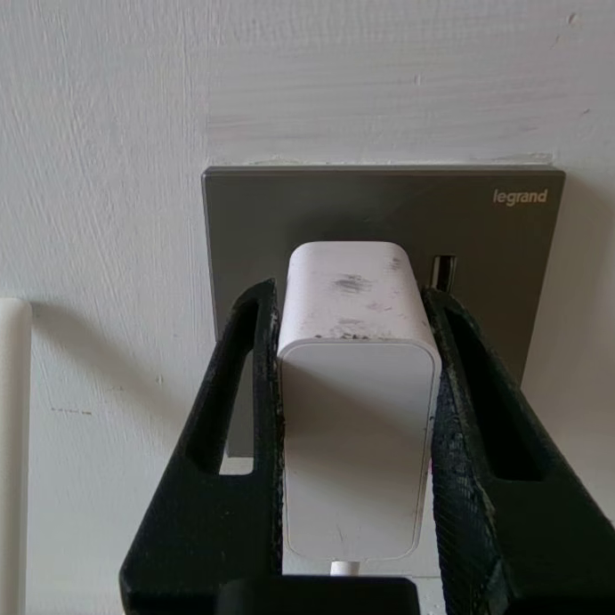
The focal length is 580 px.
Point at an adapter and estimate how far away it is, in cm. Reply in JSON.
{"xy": [352, 392], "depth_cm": 10.5}
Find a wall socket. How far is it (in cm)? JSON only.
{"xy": [494, 232], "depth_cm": 13.8}
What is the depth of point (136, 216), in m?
0.148
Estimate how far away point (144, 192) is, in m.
0.146
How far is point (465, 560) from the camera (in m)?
0.083
